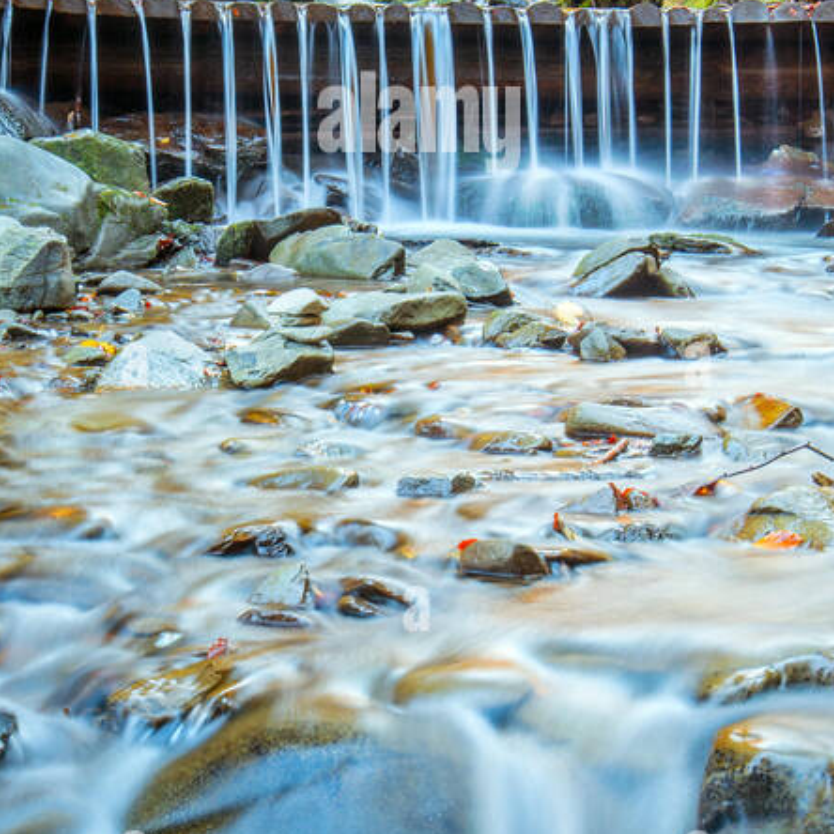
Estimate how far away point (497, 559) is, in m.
3.662
